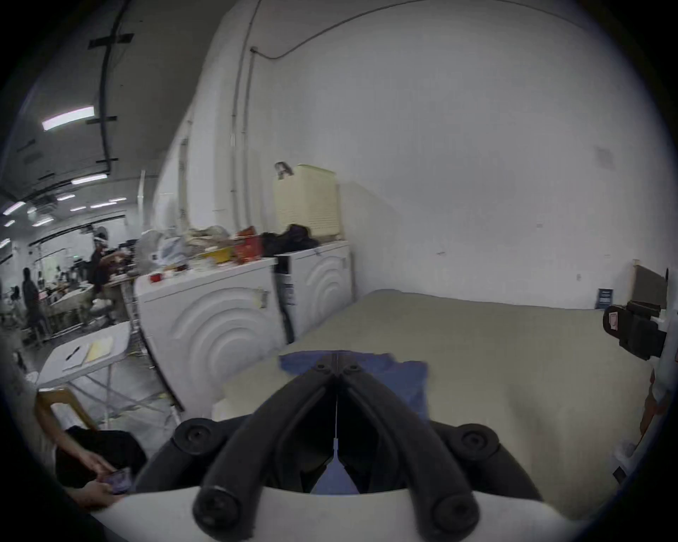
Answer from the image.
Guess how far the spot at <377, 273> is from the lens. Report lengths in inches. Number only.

55.3

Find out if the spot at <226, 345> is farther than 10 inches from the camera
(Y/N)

Y

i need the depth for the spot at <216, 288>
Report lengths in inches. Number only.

23.9

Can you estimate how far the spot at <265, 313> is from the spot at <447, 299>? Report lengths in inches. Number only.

39.5

